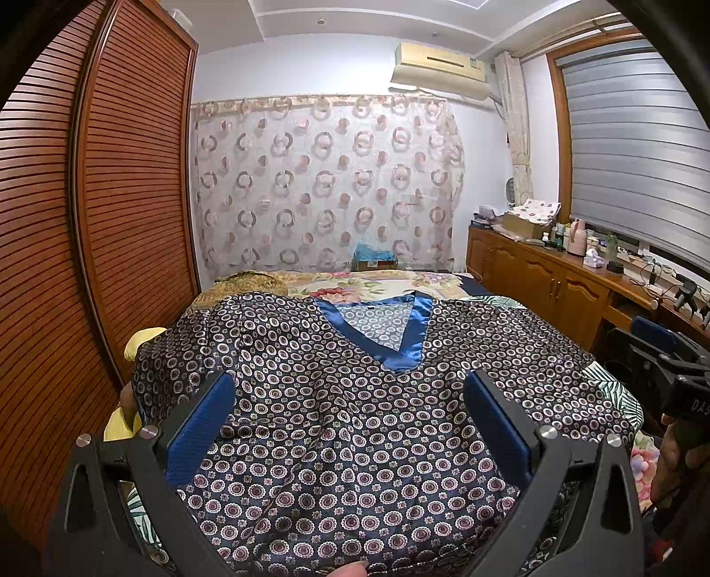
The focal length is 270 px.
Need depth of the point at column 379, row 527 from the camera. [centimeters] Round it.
Approx. 16 cm

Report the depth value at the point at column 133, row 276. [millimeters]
Approx. 732 mm

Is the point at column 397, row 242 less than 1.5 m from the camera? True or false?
False

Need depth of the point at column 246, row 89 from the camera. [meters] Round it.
Approx. 1.61 m

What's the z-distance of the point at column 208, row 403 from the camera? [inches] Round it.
Approx. 3 in

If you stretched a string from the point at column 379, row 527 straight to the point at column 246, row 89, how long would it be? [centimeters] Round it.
Approx. 248 cm

